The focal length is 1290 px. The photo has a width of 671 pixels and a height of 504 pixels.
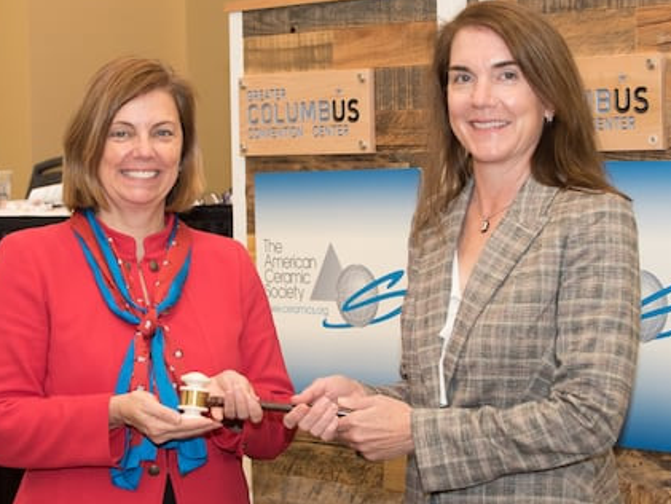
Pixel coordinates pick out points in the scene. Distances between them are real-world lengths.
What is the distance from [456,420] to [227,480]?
489 mm

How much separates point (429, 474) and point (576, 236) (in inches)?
15.3

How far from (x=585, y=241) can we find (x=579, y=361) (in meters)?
0.17

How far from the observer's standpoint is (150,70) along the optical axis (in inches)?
85.7

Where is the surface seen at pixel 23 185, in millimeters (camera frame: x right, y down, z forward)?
(-1590, -337, 6564)

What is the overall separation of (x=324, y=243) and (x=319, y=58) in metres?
0.45

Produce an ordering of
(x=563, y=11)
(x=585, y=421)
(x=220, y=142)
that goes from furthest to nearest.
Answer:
(x=220, y=142)
(x=563, y=11)
(x=585, y=421)

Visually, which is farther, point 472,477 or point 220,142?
point 220,142

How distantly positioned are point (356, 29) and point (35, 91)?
3.75 m

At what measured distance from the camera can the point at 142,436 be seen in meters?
2.04

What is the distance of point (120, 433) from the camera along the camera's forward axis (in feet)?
6.63

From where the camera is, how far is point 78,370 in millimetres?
2052

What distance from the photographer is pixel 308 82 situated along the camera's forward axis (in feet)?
10.2

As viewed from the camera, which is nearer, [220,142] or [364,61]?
[364,61]

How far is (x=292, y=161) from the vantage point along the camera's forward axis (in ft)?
10.5

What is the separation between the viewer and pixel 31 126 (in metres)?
6.48

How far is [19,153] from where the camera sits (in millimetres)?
6553

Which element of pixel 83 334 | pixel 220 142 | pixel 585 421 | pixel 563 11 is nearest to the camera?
pixel 585 421

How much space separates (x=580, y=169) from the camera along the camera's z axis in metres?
1.89

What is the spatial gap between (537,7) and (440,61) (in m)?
0.82

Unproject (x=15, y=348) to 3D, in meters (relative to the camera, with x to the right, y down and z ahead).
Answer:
(-0.50, 0.15, 2.01)

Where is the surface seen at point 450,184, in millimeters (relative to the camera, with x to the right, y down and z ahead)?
(185, -109, 2085)

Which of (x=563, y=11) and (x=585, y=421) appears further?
(x=563, y=11)
